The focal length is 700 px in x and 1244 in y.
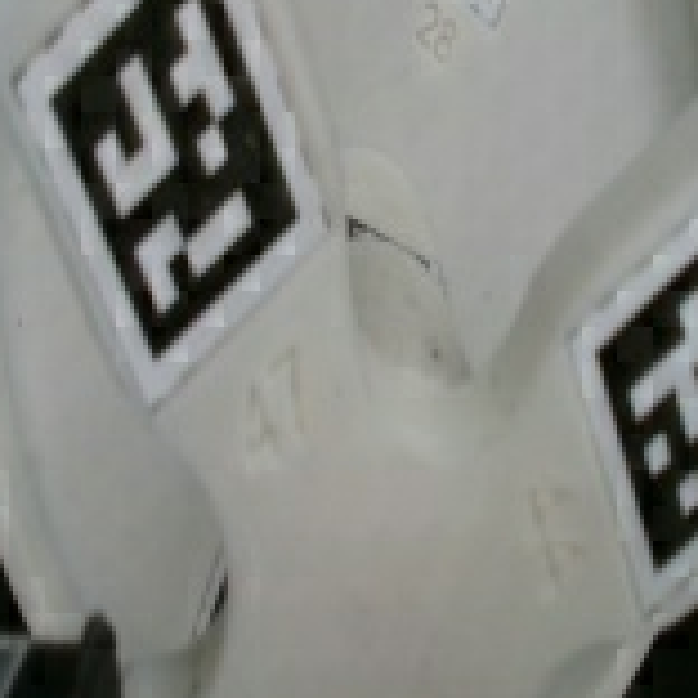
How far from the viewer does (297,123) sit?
78mm

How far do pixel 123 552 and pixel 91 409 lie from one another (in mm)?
26

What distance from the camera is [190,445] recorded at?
86 millimetres

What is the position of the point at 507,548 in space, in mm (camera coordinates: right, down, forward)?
(20, 14, 90)

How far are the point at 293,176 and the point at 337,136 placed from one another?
4.34 inches

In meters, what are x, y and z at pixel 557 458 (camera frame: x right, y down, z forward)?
(0.026, 0.008, 0.087)

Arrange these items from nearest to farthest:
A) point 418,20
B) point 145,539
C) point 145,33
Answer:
point 145,33, point 418,20, point 145,539

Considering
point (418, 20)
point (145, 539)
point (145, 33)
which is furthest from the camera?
point (145, 539)

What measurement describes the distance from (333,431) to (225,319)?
0.59 inches

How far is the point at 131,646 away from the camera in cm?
21.5

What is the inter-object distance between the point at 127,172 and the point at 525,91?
0.13 metres

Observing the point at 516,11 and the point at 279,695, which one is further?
the point at 516,11

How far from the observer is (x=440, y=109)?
0.614 feet

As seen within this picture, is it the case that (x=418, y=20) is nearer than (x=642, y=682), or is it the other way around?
(x=418, y=20)

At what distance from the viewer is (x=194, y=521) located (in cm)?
20.9

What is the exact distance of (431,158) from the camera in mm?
189

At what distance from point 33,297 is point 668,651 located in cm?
19.8

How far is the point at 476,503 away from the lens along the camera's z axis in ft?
0.29

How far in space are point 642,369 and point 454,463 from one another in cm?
2.4

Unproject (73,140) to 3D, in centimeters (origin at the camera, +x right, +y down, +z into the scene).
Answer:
(-3.0, -1.3, 7.8)

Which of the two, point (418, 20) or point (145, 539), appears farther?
point (145, 539)

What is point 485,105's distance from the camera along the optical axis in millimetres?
187

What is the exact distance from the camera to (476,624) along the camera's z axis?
0.301ft
